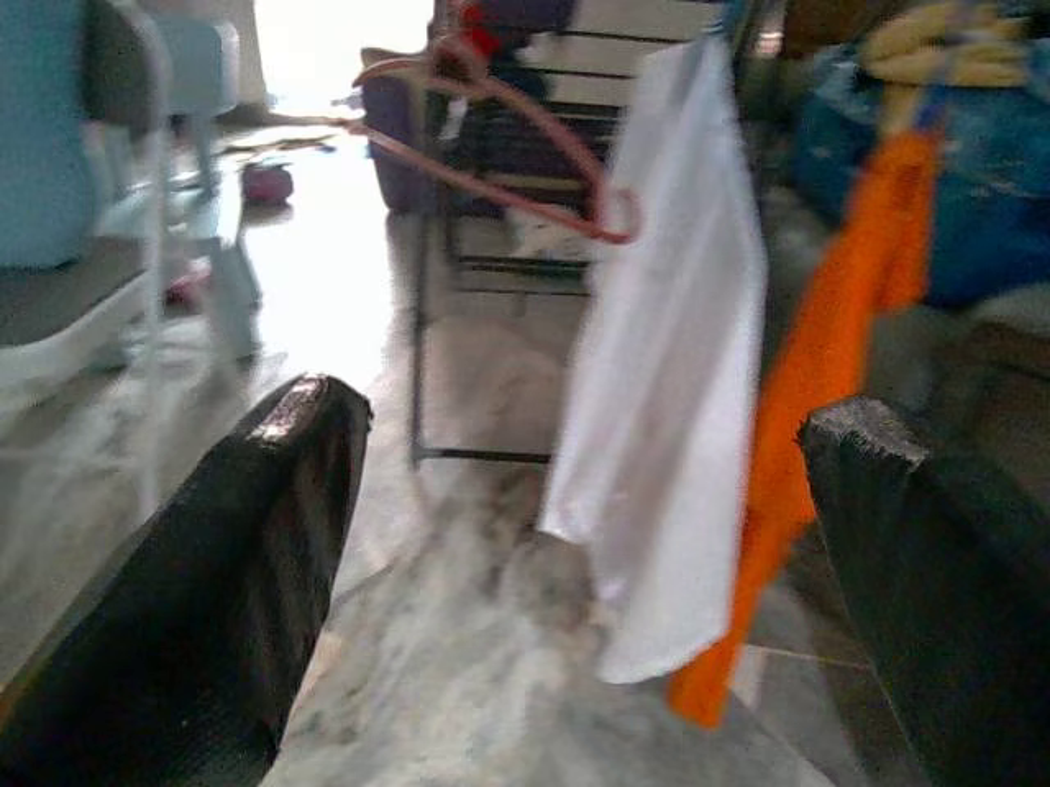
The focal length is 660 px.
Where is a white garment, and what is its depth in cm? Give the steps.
Position in the image: (647, 484)
Opposite edges: (622, 681), (698, 41)
Size in pixels = √((698 - 622)² + (681 - 41)²) = 644 px
Actual size ≈ 55.5 cm
Distance from the camera = focal length · actual size / size in pixels = 660 · 55.5 / 644 = 56.9 cm
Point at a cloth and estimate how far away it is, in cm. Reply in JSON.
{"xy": [870, 274], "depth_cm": 44.9}
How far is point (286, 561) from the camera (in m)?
0.070
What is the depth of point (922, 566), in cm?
7.2
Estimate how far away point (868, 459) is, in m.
0.081
